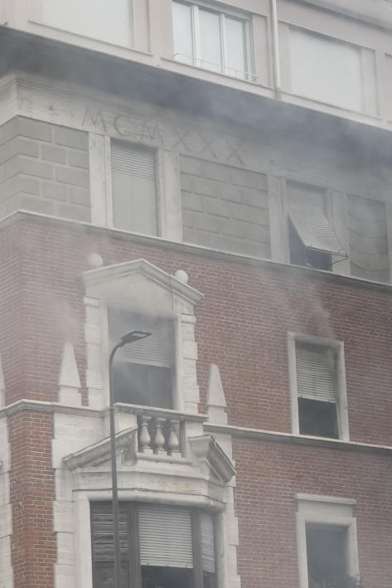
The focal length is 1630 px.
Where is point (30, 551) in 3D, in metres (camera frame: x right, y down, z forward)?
(-2.36, 3.66, 23.03)

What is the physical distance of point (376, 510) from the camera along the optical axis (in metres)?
27.0

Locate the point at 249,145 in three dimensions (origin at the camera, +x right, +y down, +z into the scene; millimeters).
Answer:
(884, -2465, 27441)

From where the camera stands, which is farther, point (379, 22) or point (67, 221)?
point (379, 22)

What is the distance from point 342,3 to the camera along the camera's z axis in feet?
98.4

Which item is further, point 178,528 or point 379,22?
point 379,22

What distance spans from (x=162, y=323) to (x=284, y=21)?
657 cm

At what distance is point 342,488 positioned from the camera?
2664 cm

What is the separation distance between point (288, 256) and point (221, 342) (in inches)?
90.0

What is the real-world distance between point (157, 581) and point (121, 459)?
1889 mm

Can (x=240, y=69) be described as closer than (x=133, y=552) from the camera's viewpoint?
No

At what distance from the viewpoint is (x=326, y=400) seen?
89.3ft

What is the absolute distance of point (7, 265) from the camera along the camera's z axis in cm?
2443

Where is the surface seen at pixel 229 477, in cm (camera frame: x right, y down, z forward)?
(51, 283, 2512)

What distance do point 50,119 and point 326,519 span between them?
25.4 ft

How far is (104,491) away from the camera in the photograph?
23.6 meters

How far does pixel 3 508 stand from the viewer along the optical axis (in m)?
23.6

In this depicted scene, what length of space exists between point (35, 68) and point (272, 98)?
4423mm

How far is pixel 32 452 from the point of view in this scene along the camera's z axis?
2337 cm

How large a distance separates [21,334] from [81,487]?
239 centimetres

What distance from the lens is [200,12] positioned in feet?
91.8
